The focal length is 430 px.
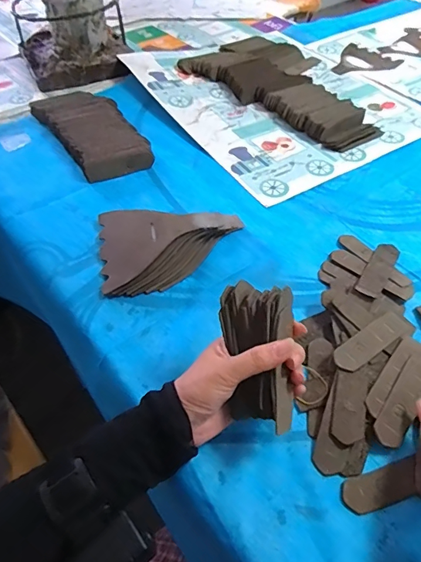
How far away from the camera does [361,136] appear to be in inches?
25.77

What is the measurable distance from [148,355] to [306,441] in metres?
0.165

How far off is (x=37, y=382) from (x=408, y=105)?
1024 millimetres

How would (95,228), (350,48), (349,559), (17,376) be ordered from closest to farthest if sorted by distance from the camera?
(349,559), (95,228), (350,48), (17,376)

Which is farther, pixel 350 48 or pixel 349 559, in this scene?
pixel 350 48

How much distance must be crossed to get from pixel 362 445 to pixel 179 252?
264 millimetres

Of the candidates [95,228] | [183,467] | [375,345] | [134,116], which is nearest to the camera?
[183,467]

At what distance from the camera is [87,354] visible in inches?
17.28

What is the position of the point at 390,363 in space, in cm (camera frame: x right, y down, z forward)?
(16.8, 7.7, 39.9)

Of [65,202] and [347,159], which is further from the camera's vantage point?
[347,159]

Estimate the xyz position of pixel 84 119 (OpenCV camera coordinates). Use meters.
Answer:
(-0.188, -0.241, 0.641)

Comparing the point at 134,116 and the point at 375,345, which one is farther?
the point at 134,116

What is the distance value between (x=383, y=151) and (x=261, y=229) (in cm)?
25.7

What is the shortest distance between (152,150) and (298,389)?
428mm

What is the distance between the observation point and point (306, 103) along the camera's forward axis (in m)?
0.680

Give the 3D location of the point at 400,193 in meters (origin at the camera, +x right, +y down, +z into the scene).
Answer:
(0.254, -0.116, 0.572)

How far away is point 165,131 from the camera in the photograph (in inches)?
26.32

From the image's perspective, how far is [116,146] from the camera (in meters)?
0.602

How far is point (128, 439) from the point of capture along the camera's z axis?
0.329m

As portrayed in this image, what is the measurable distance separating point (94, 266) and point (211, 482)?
0.267 m

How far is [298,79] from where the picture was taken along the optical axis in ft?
2.441

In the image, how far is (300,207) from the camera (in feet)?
1.824

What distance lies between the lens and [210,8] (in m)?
1.018
